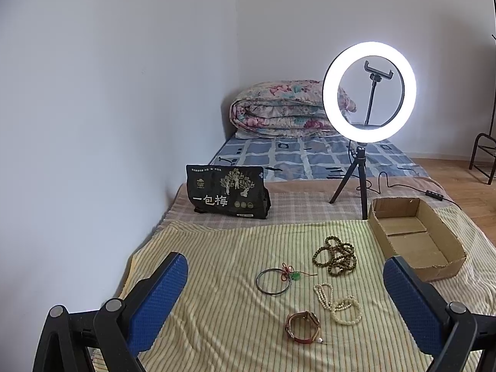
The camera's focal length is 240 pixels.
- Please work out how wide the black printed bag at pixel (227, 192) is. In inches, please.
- 5.6 inches
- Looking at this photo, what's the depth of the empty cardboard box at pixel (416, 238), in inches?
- 20.8 inches
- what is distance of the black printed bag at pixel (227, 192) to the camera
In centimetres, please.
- 63.8 centimetres
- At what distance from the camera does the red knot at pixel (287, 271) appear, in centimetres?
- 47.2 centimetres
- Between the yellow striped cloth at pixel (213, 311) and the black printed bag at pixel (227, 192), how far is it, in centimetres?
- 33.5 centimetres
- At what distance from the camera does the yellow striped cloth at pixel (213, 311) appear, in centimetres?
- 38.5 centimetres
